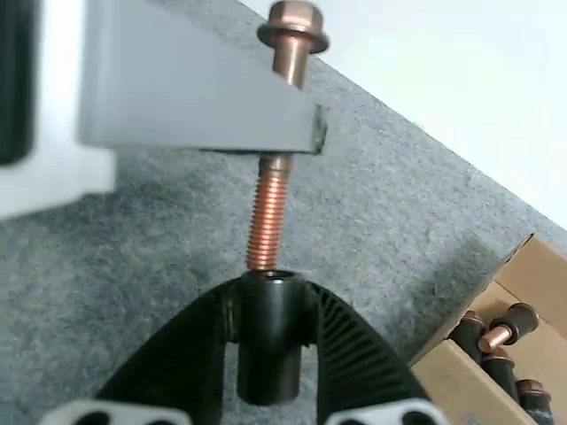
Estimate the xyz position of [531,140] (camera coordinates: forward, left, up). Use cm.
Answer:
(38.4, -22.7, 7.0)

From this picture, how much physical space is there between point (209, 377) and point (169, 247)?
0.156 metres

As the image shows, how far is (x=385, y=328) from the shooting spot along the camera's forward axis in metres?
0.241

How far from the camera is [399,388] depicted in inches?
3.24

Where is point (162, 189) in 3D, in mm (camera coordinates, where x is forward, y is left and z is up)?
(259, 85, 16)

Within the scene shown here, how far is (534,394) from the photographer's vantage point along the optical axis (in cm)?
21.9

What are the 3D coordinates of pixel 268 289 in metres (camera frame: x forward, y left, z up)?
(0.112, 0.007, -0.021)

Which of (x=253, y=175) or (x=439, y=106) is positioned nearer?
(x=253, y=175)

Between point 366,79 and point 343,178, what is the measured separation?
175mm

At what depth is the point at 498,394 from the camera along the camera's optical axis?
175mm

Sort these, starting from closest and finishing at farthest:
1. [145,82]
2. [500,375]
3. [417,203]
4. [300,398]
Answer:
1. [145,82]
2. [300,398]
3. [500,375]
4. [417,203]

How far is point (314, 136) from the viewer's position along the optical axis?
0.405ft

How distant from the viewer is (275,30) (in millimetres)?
110

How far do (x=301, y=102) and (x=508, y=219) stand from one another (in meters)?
0.333

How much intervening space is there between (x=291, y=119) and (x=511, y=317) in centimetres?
22.3

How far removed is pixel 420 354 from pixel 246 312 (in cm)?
13.3

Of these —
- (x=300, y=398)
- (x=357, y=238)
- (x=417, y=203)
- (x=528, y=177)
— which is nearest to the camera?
(x=300, y=398)

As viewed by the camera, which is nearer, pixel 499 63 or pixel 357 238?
pixel 357 238

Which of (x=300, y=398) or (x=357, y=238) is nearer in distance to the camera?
(x=300, y=398)

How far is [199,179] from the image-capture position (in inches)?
10.88

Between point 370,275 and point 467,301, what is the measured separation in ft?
0.198

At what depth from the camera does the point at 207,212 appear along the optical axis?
0.258 meters

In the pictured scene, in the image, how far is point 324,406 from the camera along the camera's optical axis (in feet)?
0.262
